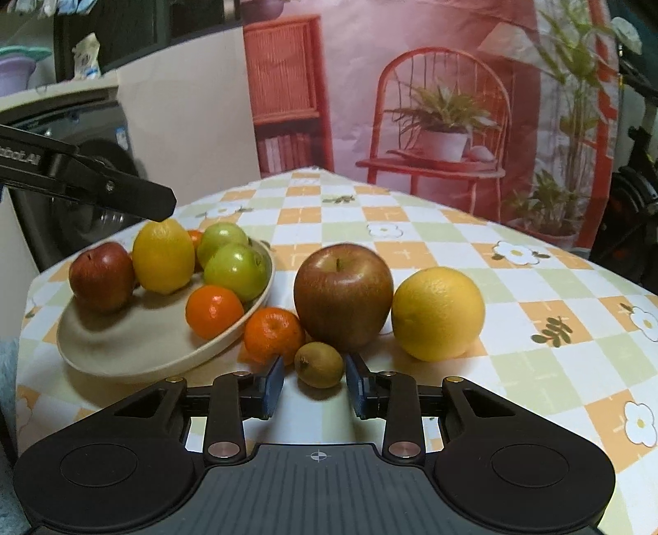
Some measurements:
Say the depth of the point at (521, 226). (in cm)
83.8 cm
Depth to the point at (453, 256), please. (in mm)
284 mm
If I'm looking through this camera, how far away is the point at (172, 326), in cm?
21.6 cm
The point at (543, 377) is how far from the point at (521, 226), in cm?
90.9 cm
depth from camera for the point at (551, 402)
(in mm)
135 mm
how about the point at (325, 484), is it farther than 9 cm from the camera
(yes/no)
no
